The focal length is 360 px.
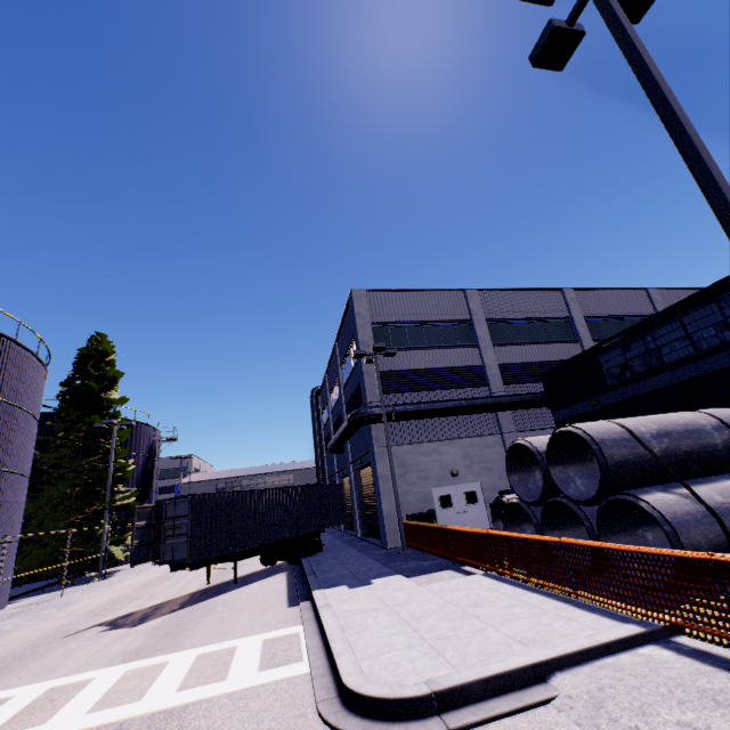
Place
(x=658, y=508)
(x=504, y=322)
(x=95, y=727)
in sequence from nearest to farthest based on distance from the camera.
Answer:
(x=95, y=727)
(x=658, y=508)
(x=504, y=322)

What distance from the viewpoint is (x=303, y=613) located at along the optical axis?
984cm

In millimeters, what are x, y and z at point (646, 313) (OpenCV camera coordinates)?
(21809, -4026, 28312)

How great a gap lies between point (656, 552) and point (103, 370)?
3459 centimetres

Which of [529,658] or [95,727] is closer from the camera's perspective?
[529,658]

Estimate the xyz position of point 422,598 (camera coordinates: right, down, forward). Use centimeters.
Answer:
(141, 572, 895)

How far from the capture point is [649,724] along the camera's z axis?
3.87m

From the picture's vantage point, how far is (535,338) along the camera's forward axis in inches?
1000

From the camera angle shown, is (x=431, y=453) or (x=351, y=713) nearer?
(x=351, y=713)

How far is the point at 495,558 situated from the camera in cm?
1026

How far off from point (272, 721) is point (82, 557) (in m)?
27.4

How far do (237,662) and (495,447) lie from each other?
17678 millimetres

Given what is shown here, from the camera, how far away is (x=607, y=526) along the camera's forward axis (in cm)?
893

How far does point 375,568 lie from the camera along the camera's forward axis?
1335cm

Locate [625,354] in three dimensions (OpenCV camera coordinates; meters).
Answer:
(11.31, -0.47, 15.84)

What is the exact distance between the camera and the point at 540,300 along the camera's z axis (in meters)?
26.5

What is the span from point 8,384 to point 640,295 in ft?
135

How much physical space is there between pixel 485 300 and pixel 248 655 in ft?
76.9

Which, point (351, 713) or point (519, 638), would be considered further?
point (519, 638)

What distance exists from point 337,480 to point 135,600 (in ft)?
66.6

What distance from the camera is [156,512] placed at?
15016mm

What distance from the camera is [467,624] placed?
690cm

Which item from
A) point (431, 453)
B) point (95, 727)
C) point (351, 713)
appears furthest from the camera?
point (431, 453)
